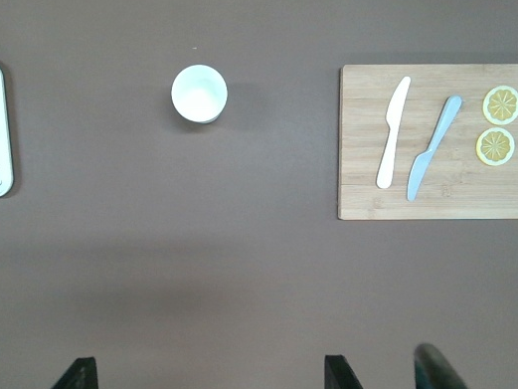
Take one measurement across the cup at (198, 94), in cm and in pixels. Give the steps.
True size ≈ 7.7 cm
Edge pixels: (171, 94), (227, 94)
Apparent size = 227 - 171 = 56 px
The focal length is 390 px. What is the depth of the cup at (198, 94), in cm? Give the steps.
Distance from the camera = focal length * true size / apparent size = 390 * 7.7 / 56 = 53.6 cm
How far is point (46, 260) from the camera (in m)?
0.633
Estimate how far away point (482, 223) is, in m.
0.622
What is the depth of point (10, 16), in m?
0.597
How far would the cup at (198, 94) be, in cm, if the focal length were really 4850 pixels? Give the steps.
Distance from the camera = focal length * true size / apparent size = 4850 * 7.7 / 56 = 666.9 cm
